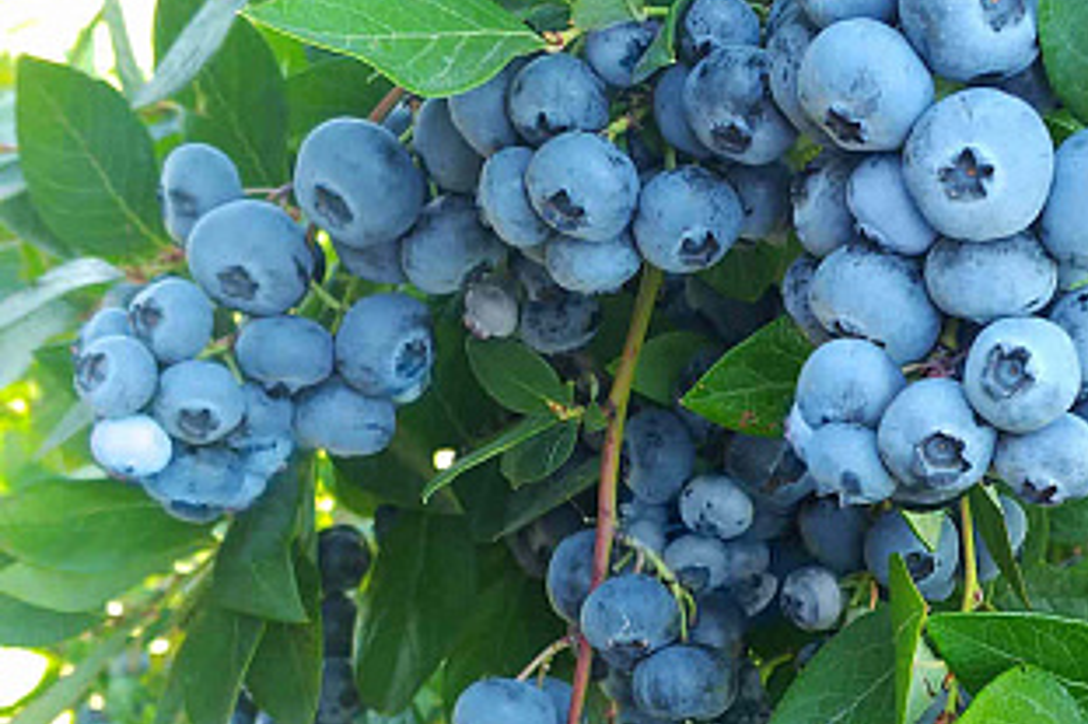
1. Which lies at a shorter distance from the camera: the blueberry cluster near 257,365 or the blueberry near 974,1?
Measured from the camera, the closer of the blueberry cluster near 257,365 and the blueberry near 974,1 is the blueberry.
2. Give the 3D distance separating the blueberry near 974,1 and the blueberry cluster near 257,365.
The 3D distance between the blueberry near 974,1 and the blueberry cluster near 257,365 comes to 4.4 inches.
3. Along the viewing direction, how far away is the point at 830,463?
Seen from the camera, the point at 830,463 lies at a depth of 9.7 inches.
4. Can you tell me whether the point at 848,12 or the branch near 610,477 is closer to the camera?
The nearer to the camera, of the point at 848,12 and the branch near 610,477, is the point at 848,12.
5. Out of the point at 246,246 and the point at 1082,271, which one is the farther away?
Of the two, the point at 246,246 and the point at 1082,271, the farther is the point at 246,246.
